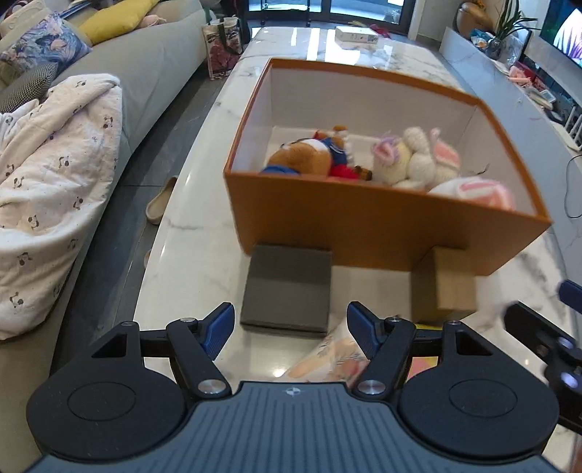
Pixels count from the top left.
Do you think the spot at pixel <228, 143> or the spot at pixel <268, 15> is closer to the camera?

The spot at pixel <228, 143>

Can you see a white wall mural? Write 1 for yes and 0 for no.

0

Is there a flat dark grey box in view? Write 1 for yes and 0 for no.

1

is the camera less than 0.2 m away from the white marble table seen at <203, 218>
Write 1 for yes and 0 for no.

0

